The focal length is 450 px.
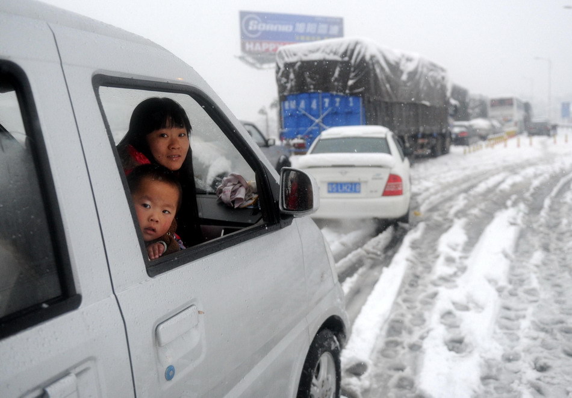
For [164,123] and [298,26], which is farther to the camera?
[298,26]

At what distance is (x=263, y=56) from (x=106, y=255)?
46352mm

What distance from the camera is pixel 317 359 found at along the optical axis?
2.16 m

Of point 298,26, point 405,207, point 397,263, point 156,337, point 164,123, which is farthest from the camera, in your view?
point 298,26

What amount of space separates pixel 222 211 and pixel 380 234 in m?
4.76

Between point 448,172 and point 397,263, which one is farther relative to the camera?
point 448,172

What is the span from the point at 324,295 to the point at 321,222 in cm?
525

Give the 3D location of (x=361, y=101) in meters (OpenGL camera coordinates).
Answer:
(2.25, 2.91, -13.48)

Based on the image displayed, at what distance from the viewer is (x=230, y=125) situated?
70.1 inches

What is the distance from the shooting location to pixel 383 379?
117 inches

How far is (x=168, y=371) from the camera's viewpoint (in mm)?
1229

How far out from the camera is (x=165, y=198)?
161 cm

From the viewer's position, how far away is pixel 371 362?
10.5 feet

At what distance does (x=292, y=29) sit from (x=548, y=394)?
46.6 meters

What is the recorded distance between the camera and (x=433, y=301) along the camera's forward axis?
4.19 meters

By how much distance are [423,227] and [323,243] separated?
207 inches

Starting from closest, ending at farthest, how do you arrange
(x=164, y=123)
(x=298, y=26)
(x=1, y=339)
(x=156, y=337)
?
(x=1, y=339) < (x=156, y=337) < (x=164, y=123) < (x=298, y=26)

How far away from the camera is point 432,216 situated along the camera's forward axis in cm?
807

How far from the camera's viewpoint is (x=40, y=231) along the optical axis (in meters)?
1.06

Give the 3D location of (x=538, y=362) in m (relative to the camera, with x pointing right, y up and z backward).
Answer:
(1.70, -1.10, -3.05)

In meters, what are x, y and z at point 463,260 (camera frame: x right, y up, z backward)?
(2.11, -0.72, -5.38)

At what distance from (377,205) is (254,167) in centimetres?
466

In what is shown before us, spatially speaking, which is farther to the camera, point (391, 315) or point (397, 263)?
point (397, 263)
